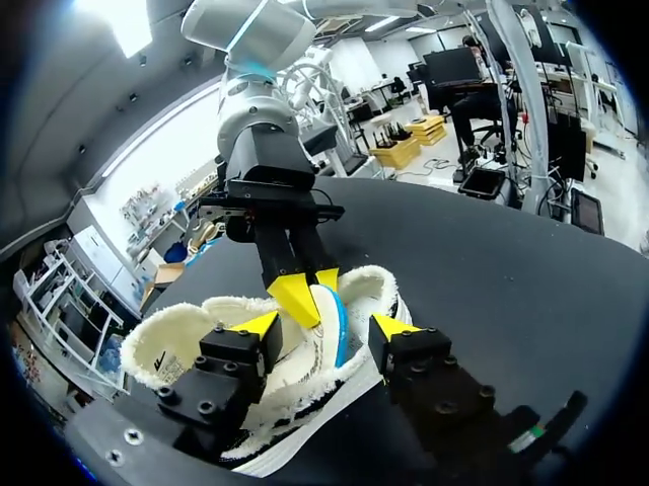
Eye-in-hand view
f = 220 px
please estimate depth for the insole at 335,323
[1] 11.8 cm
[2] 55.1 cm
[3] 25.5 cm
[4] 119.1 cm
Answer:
[1] 11.8 cm
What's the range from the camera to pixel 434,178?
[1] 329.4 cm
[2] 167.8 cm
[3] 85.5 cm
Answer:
[2] 167.8 cm
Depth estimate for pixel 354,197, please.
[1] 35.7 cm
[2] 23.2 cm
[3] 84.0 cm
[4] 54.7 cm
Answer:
[1] 35.7 cm
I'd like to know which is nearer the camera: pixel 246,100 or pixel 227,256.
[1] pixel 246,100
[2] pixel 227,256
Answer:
[1] pixel 246,100
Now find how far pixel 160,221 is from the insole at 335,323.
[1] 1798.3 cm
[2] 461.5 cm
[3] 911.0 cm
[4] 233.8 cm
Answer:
[2] 461.5 cm
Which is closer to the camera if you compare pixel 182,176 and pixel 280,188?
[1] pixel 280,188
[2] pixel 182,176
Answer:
[1] pixel 280,188
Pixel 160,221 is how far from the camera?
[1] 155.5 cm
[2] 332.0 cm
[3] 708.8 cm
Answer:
[2] 332.0 cm
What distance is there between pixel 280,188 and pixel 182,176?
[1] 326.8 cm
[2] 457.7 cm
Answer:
[2] 457.7 cm
